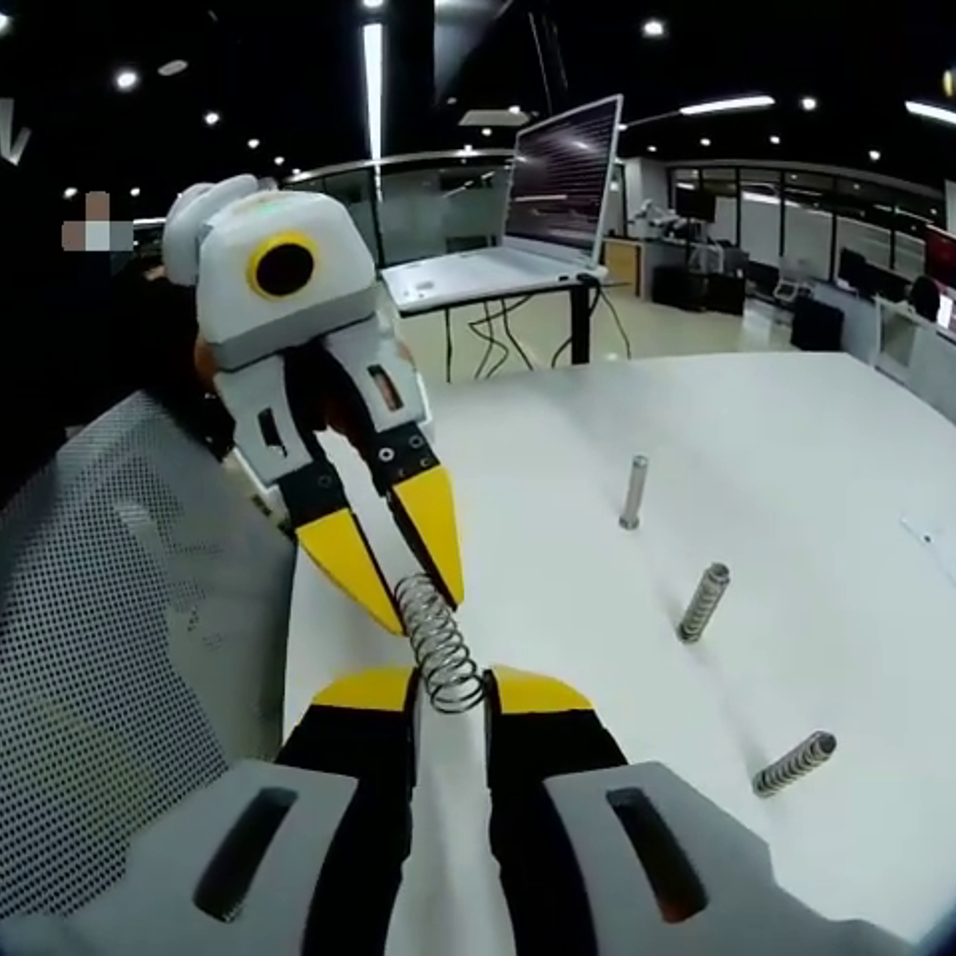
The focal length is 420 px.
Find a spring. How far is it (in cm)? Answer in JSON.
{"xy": [449, 668], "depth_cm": 11.8}
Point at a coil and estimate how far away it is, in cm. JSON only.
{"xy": [714, 582], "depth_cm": 18.6}
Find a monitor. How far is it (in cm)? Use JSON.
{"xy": [562, 164], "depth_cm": 45.1}
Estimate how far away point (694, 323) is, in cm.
345.6
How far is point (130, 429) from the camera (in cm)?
21.5
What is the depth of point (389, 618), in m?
0.132
